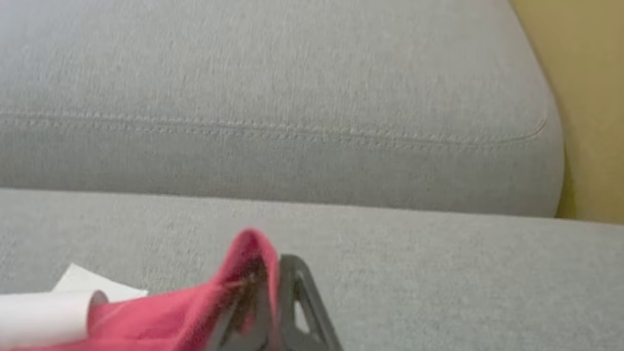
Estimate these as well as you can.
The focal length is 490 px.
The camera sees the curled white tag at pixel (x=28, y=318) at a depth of 15.1 centimeters.
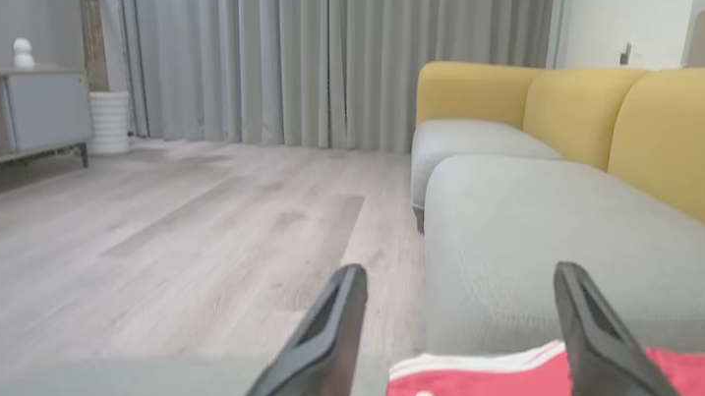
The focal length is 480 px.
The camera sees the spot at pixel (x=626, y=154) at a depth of 136.4 centimeters.
